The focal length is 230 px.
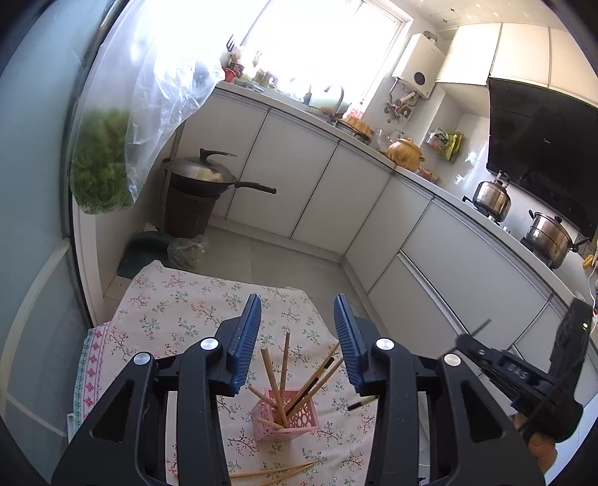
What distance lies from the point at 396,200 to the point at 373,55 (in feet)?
4.274

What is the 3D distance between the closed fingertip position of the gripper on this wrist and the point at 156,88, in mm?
224

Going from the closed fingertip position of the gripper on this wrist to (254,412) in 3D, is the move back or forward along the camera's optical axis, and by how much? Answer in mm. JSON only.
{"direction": "forward", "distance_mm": 183}

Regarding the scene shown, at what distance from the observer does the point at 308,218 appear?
4.422 feet

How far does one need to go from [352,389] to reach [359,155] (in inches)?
44.23

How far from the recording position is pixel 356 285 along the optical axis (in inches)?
53.49

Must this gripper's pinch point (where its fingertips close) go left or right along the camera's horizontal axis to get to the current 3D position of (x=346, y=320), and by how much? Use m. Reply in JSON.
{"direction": "right", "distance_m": 0.022}

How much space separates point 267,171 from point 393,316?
3.154 feet

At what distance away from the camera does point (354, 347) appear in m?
0.082

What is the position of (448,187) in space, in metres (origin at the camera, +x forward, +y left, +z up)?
(1.427, -1.123, 0.422)

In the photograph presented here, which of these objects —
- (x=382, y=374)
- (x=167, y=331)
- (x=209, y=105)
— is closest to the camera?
(x=382, y=374)

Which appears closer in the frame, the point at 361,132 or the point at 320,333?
the point at 320,333

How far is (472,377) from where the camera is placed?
55 millimetres

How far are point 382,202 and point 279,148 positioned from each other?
683 mm

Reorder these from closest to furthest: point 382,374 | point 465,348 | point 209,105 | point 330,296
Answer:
point 382,374
point 465,348
point 209,105
point 330,296

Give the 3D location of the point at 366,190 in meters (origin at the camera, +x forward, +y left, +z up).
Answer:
(1.307, -0.400, 0.317)

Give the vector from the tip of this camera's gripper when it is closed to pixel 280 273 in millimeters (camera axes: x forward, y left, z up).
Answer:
(1081, 97, -120)

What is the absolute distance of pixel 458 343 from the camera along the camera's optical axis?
188 millimetres

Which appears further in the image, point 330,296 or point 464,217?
point 330,296

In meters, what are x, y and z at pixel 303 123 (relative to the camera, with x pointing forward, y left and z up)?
(1.042, -0.022, 0.600)

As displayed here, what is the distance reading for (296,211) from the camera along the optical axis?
1305 millimetres

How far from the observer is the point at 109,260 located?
59.1cm

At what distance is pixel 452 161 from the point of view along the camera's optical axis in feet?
4.603

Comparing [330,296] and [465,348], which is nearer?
[465,348]

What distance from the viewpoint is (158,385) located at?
61 millimetres

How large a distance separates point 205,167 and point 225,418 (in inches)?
33.84

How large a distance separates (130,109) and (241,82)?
1504 mm
